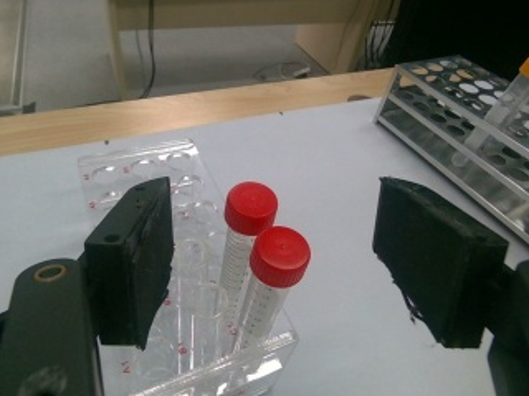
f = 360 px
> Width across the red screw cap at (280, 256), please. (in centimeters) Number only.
2.0
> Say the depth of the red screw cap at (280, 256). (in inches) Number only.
5.0
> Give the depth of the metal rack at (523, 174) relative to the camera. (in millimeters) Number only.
303
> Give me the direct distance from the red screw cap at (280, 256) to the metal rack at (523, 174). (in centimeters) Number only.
29.2
